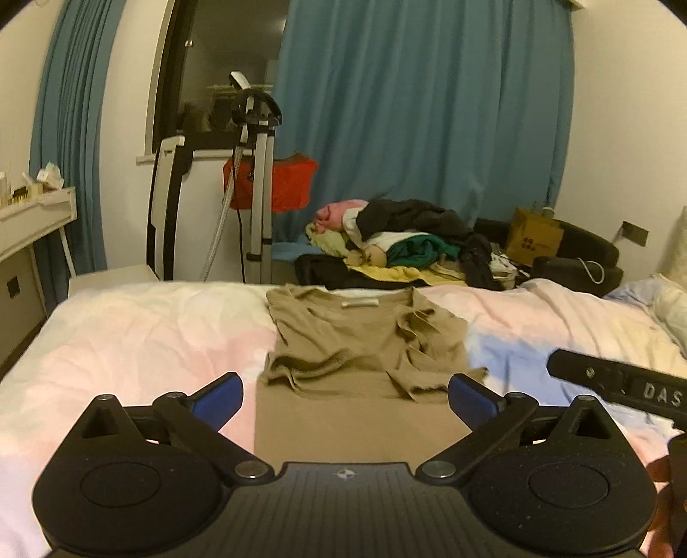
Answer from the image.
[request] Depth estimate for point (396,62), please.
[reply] ~1184 mm
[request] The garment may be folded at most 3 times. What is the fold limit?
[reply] 3 times
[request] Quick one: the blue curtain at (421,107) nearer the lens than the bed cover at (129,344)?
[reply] no
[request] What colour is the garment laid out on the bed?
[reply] Tan brown
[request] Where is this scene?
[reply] It is a bedroom, with a garment laid out on a bed.
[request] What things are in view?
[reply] A bed with a garment on it, a pile of clothes, curtains, a window, a white table, a red bag, a cardboard box and black gripper parts.
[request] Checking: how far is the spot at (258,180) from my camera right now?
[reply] ~892 mm
